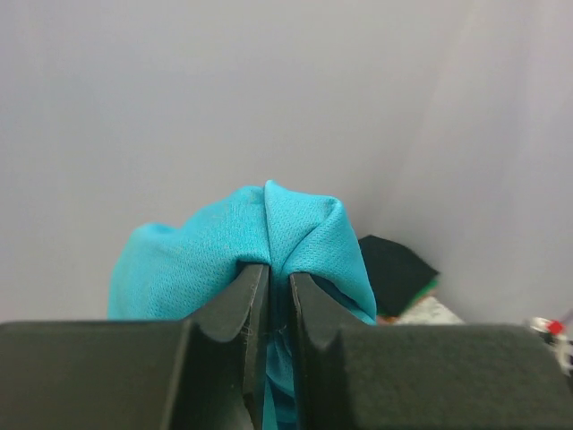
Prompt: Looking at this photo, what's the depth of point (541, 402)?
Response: ~0.029 m

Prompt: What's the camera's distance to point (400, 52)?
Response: ~0.705 m

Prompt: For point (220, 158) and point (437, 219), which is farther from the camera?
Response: point (437, 219)

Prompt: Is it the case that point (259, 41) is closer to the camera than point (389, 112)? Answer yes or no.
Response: yes

